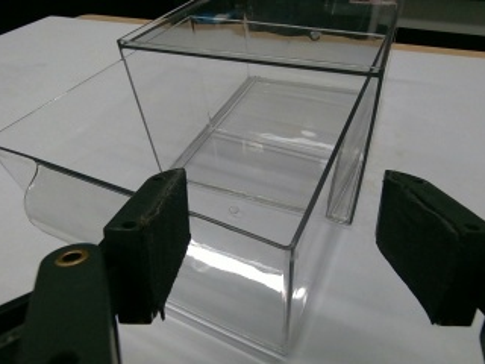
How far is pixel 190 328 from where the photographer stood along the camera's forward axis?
0.18 meters

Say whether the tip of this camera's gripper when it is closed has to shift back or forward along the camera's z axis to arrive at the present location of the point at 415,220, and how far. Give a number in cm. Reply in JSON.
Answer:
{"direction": "back", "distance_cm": 3.4}

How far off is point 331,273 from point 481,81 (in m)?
0.32

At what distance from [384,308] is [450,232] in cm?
13.3

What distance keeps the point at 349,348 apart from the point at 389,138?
0.19 meters

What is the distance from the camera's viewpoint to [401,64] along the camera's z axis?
0.40 metres

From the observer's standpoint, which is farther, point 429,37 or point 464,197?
point 429,37

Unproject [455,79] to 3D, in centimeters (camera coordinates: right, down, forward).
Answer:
(24.4, -11.7, 36.4)

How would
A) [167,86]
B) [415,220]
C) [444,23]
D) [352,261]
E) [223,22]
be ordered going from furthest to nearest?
[444,23] > [223,22] > [167,86] > [352,261] > [415,220]

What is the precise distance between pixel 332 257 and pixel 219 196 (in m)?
0.10

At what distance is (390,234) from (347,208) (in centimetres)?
13.0

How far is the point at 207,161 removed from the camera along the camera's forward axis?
0.947 feet

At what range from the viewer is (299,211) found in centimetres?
23.8

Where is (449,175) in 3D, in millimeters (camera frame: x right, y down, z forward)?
(164, -5, 253)

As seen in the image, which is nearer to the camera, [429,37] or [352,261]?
[352,261]

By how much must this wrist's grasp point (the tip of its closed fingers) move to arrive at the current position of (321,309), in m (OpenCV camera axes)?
(0.031, 0.066, 0.071)

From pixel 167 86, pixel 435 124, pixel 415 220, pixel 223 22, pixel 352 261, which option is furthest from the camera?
pixel 435 124

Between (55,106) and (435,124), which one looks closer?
(55,106)

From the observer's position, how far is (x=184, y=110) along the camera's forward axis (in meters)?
0.26

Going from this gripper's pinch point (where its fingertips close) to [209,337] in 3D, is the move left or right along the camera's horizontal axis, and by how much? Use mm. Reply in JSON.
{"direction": "left", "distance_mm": 32}

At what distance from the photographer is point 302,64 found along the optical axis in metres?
0.16

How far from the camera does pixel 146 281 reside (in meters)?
0.07

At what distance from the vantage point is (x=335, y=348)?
0.17 m

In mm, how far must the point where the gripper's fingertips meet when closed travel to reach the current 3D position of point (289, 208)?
131

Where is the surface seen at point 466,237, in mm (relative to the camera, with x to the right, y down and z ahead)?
(45, 11, 63)

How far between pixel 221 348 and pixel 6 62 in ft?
1.74

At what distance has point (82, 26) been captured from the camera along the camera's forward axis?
0.59 m
